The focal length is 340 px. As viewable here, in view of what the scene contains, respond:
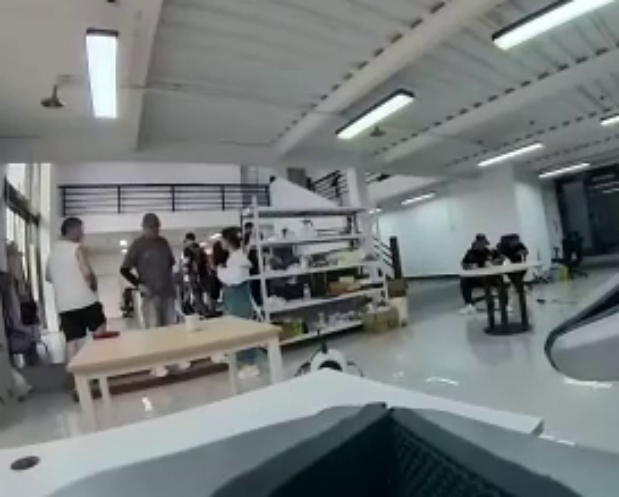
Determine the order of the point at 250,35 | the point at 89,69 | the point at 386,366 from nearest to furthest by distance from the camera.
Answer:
the point at 89,69, the point at 250,35, the point at 386,366

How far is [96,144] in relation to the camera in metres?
3.95

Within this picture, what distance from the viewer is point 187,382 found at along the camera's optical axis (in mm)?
3562

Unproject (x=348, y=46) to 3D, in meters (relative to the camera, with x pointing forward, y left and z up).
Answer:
(2.775, -0.287, 1.809)

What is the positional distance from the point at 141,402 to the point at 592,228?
6.80 m

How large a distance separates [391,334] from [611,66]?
4346 millimetres

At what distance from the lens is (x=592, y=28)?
2137 millimetres

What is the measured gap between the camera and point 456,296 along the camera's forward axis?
5829 mm

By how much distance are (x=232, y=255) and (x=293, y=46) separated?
208.2cm

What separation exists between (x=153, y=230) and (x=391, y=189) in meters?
3.73

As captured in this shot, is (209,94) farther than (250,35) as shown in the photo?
Yes

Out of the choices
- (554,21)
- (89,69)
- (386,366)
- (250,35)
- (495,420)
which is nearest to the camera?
(495,420)

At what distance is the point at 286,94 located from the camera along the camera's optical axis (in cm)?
360.4

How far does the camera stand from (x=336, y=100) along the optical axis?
353.8 centimetres

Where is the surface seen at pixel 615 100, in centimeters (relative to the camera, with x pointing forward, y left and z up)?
(353.7, -444.2, 225.3)

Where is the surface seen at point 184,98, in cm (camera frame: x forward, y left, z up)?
(349.4, 137.4, 157.7)

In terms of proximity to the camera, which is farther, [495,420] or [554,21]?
[554,21]

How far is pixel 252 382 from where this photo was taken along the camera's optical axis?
3.30 m

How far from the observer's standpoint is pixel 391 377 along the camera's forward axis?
2923mm

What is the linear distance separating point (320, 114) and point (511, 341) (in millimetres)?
3402

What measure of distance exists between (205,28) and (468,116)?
3.53 meters

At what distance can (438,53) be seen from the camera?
112.07 inches

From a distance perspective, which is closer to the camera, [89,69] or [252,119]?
[89,69]
